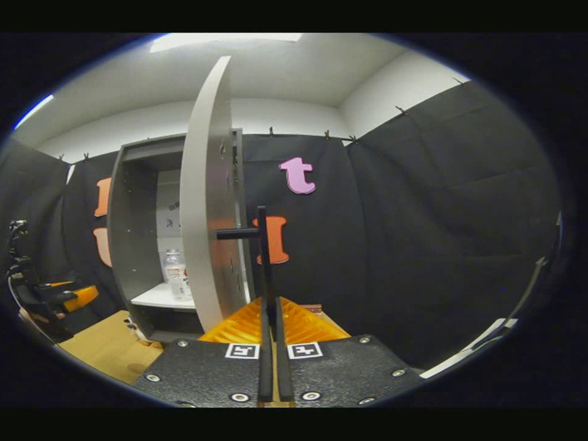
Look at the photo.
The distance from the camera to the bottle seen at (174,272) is 20.7 cm.
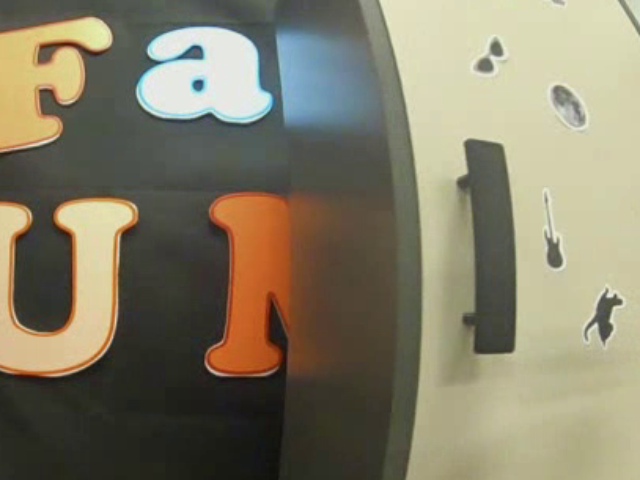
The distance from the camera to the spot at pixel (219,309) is 72.0 cm.
